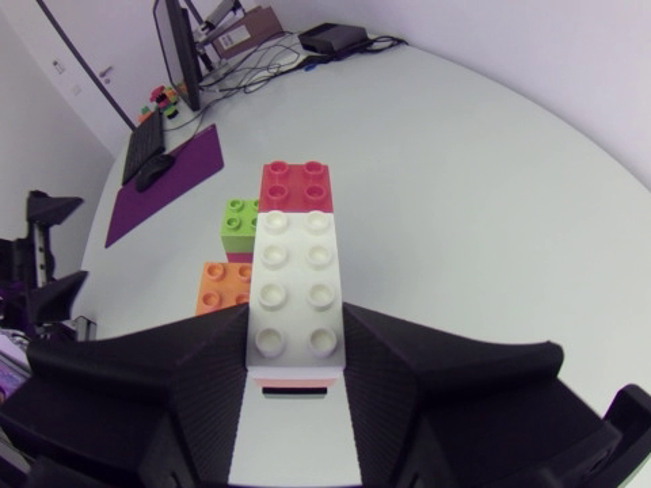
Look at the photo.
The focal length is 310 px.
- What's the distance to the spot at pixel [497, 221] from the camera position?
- 0.310 metres, roughly.
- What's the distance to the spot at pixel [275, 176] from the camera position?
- 0.139 metres, roughly.
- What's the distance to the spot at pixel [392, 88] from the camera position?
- 0.534 metres, roughly.
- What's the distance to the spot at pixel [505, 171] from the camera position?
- 0.341 metres, roughly.
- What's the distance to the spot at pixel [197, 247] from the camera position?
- 0.461 metres, roughly.
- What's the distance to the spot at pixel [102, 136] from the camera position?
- 2.031 metres, roughly.
